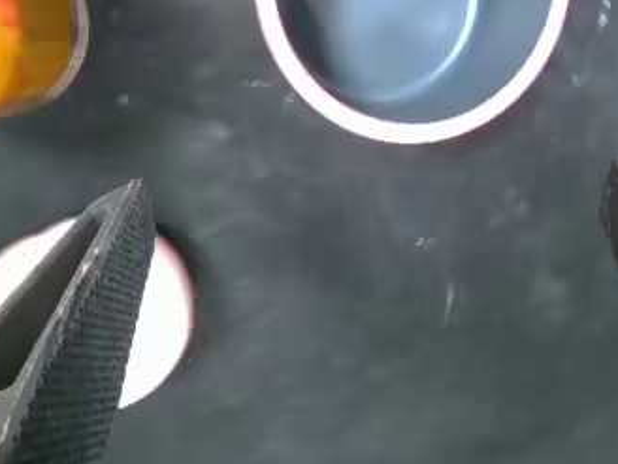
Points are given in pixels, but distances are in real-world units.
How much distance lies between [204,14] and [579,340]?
0.206m

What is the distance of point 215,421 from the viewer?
0.255 meters

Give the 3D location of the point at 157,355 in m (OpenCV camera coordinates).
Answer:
(-0.050, 0.041, 0.207)

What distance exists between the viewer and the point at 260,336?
0.246 metres

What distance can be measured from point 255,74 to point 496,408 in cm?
17.8

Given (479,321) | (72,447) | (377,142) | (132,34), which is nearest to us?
(72,447)

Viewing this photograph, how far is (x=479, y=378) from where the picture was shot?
265 mm

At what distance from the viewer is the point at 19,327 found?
0.089 meters

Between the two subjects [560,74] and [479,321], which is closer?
[560,74]

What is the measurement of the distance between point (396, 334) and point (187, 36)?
142mm

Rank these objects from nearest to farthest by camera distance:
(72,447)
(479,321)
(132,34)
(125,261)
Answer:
(72,447) → (125,261) → (132,34) → (479,321)

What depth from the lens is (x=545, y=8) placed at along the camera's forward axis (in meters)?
0.171

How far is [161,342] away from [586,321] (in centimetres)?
18.0

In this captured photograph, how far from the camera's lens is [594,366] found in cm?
27.0

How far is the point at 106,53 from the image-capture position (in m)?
0.209

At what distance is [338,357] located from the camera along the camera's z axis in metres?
0.253

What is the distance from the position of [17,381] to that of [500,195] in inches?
7.90

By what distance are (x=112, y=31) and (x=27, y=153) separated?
0.053 m

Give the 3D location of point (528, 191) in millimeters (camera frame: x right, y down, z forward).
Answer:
(89, -16, 242)

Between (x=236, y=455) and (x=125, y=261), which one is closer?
(x=125, y=261)

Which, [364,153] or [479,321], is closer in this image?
[364,153]

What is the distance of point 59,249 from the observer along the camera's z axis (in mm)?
101

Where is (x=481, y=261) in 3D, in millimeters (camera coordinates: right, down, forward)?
(71, 12, 248)
